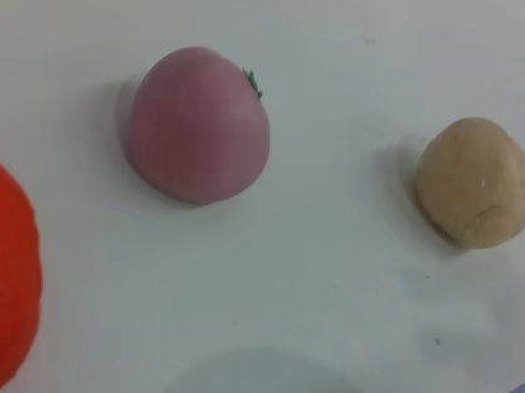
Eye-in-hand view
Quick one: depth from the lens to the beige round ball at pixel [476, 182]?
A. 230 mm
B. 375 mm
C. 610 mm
B

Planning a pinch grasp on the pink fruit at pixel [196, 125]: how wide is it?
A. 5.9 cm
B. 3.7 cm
A

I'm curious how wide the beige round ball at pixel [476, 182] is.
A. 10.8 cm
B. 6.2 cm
B

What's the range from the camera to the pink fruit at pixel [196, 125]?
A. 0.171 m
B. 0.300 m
B

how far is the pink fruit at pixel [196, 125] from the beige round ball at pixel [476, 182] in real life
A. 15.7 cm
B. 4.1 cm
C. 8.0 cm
A

